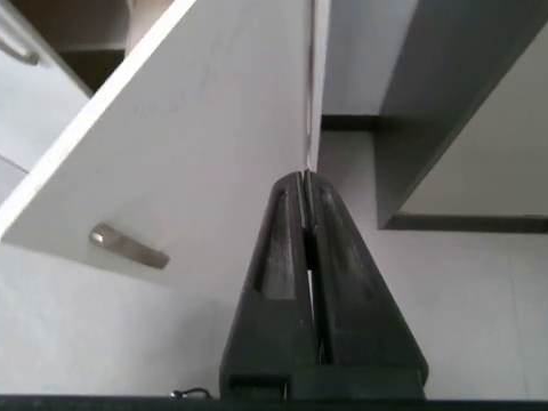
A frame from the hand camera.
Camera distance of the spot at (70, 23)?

The spot at (70, 23) sits about 0.508 meters away.

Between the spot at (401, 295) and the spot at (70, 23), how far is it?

That's roughly 0.942 meters.

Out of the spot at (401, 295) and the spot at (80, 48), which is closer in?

The spot at (80, 48) is closest.

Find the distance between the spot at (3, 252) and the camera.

I'd say 1.089 meters.

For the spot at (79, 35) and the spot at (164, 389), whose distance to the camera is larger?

The spot at (164, 389) is further.

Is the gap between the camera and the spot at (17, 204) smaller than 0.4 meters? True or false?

True

